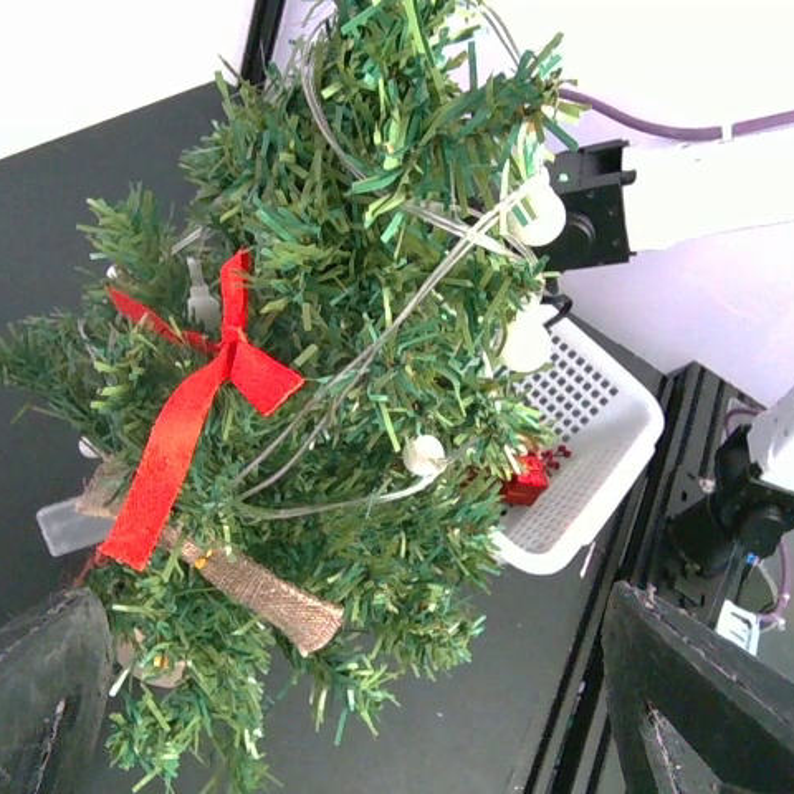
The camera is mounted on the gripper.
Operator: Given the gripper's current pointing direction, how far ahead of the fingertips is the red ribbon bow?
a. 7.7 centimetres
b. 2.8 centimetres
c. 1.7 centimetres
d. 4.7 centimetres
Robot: a
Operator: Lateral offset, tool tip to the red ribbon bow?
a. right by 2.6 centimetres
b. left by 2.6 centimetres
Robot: b
